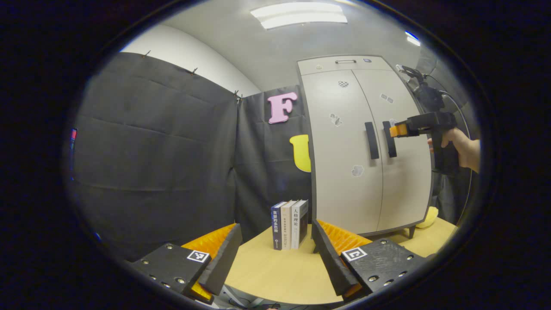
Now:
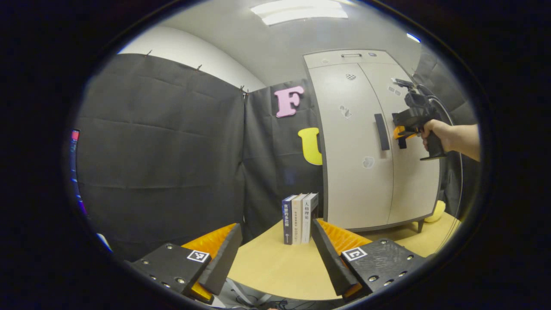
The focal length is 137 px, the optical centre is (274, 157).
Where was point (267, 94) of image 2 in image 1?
[261, 100]
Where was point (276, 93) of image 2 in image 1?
[269, 99]
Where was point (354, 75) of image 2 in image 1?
[347, 82]
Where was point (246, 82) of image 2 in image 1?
[241, 86]
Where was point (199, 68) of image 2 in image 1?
[194, 71]
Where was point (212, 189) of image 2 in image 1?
[203, 194]
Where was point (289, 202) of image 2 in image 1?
[278, 209]
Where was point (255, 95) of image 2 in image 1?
[249, 101]
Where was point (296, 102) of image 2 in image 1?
[289, 109]
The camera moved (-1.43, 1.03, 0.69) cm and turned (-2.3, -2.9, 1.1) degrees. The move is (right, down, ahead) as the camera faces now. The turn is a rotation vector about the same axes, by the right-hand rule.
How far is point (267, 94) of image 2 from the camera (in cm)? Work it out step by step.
Same point in image 1: (261, 100)
Lens distortion: too large to triangulate
Depth by eye ≈ 131.6 cm
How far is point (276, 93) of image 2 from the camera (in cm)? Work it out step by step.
Same point in image 1: (269, 99)
Lens distortion: too large to triangulate
Depth by eye ≈ 127.0 cm
